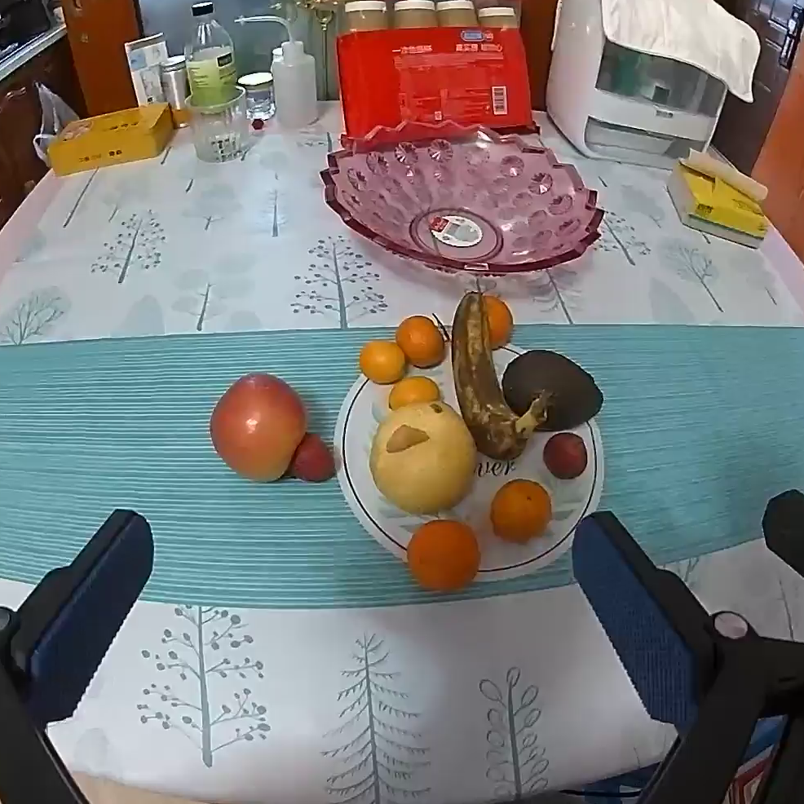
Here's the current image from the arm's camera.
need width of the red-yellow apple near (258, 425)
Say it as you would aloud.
Six centimetres
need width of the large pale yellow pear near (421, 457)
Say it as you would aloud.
Seven centimetres
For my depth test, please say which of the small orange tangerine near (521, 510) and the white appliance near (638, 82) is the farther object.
The white appliance
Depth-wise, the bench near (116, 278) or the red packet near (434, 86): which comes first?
The bench
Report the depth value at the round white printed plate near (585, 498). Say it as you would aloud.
Thirty-three centimetres
